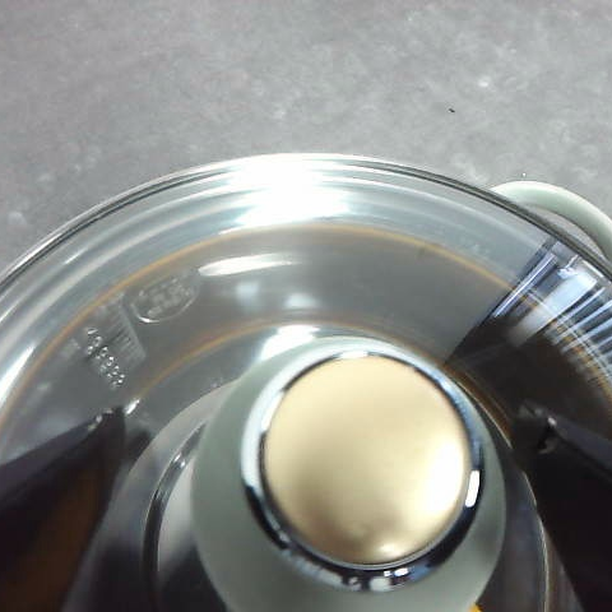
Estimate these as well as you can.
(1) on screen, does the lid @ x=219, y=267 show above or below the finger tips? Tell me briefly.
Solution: In the frame, the lid @ x=219, y=267 is above the finger tips.
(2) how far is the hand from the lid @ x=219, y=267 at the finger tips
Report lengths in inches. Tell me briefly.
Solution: About 3.9 inches from the lid @ x=219, y=267.
